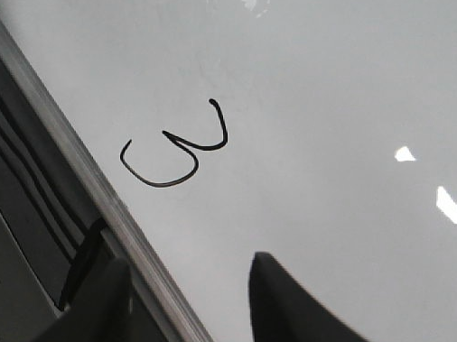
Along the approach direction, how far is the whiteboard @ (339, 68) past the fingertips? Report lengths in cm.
17.0 cm
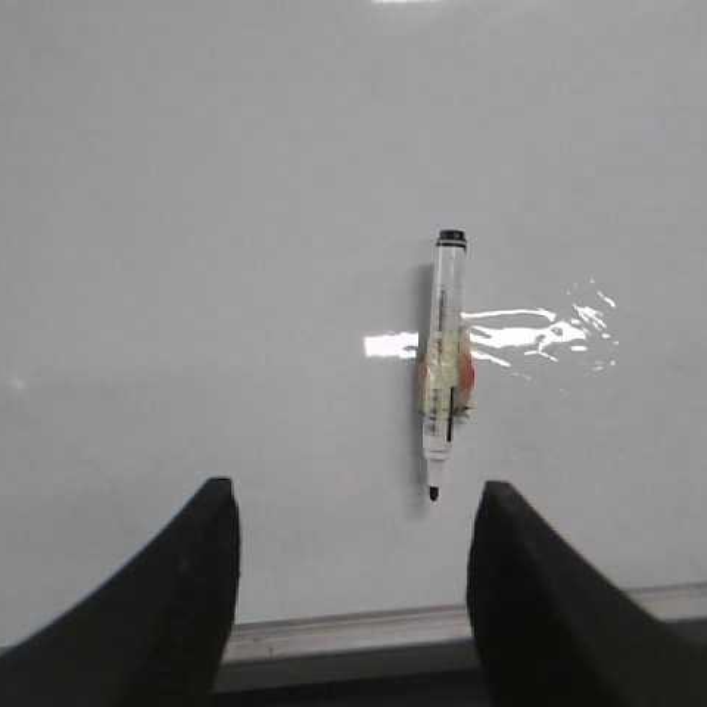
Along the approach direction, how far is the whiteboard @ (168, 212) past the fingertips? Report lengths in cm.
28.1 cm
